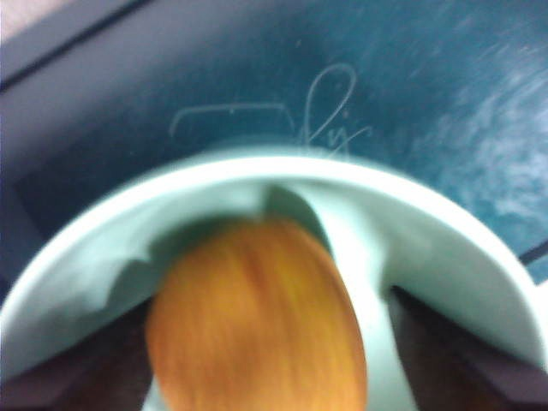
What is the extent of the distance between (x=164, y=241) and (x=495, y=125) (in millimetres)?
118

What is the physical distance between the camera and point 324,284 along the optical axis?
93mm

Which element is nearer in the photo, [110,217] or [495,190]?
[110,217]

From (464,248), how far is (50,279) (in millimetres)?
99

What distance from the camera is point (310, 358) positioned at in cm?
8.3

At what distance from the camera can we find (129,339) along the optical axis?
3.76 inches

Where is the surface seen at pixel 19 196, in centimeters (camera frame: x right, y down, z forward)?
(-8.8, -0.3, 13.1)

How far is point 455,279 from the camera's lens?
3.97 inches

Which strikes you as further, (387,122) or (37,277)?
(387,122)

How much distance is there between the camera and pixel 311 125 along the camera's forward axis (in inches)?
5.25

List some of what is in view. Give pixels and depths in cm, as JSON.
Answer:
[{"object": "brownish-orange fruit", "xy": [258, 316], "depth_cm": 8.5}]

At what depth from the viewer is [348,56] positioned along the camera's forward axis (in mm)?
131

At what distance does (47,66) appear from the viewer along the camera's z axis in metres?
0.126

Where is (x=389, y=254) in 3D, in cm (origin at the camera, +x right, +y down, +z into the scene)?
(3.2, 1.4, 11.5)

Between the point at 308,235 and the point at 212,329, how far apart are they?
3.6cm

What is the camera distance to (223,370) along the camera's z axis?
0.270ft

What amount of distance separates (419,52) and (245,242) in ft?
0.296

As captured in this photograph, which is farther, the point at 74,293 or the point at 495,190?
the point at 495,190
